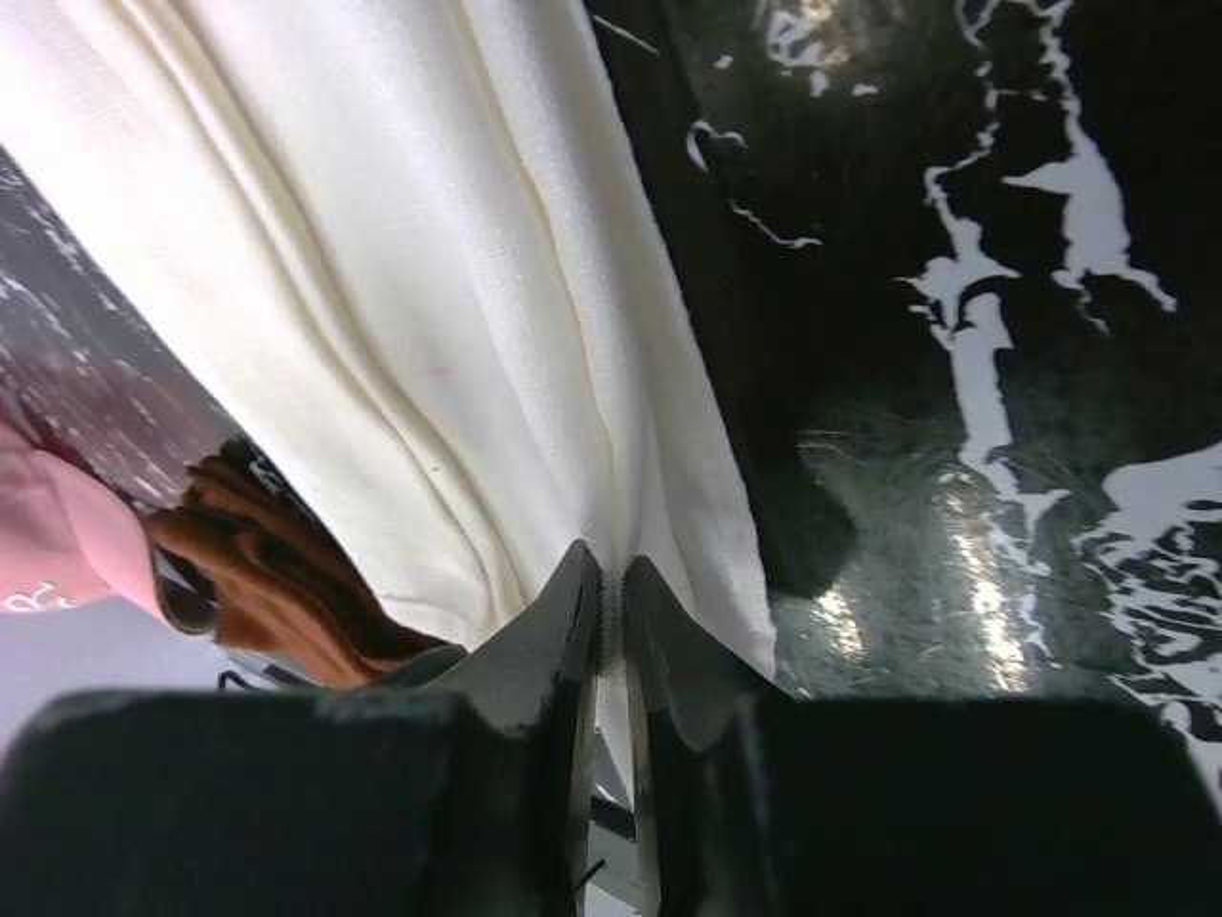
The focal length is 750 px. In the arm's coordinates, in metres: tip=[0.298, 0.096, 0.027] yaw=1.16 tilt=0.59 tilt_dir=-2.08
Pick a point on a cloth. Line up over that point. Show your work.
Cloth: at (294, 600)
Spot straight below the gripper: (662, 499)
Offset right in the image: about -0.155 m
Offset up in the image: about -0.136 m
Image right, in the arm's axes = (cos(yaw), sin(yaw)) = (cos(1.16), sin(1.16)) = (0.399, 0.917)
Image up, in the arm's axes = (-sin(yaw), cos(yaw)) = (-0.917, 0.399)
Move = offset right * image right + offset up * image up = -0.155 * (0.399, 0.917) + (-0.136) * (-0.917, 0.399) = (0.063, -0.196) m
New position = tip + move = (0.298, 0.096) + (0.063, -0.196) = (0.361, -0.100) m
Length of the move = sqrt(0.063^2 + (-0.196)^2) = 0.206 m
Lined up before the move (within 0.02 m)? 0.206 >= 0.02, so no
